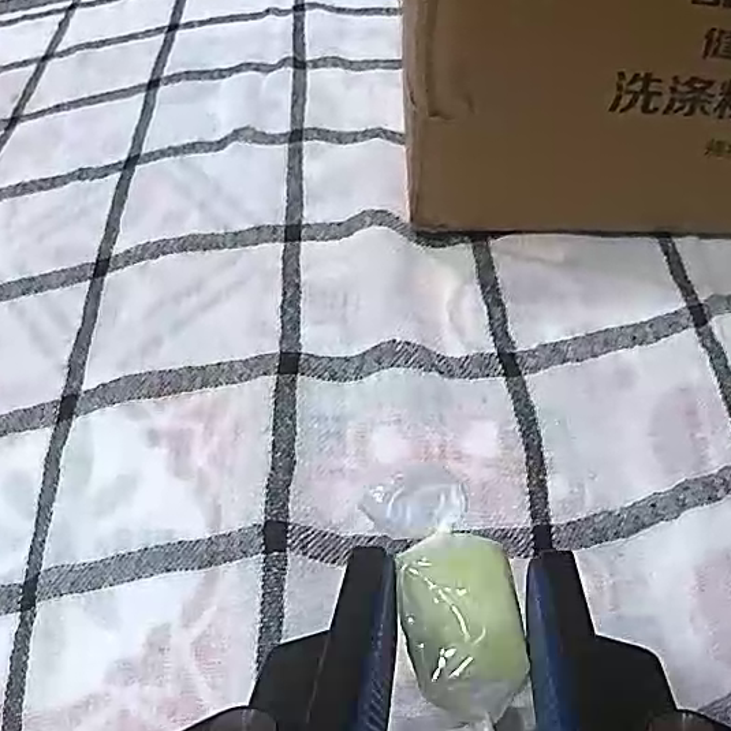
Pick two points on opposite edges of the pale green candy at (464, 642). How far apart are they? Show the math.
Physical size ~ 2.8 cm
Edge pixels: (443, 531), (479, 715)
Size in the image = sqrt((479 - 443)**2 + (715 - 531)**2) = 187 px
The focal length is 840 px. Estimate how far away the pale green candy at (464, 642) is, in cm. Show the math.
Depth = focal length * physical size / size in the image = 840 * 2.8 / 187 = 12.6 cm
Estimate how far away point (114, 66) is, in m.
0.317
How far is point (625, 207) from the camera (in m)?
0.244
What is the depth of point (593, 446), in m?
0.203
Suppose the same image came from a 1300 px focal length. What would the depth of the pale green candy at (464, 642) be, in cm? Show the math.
Depth = focal length * physical size / size in the image = 1300 * 2.8 / 187 = 19.5 cm
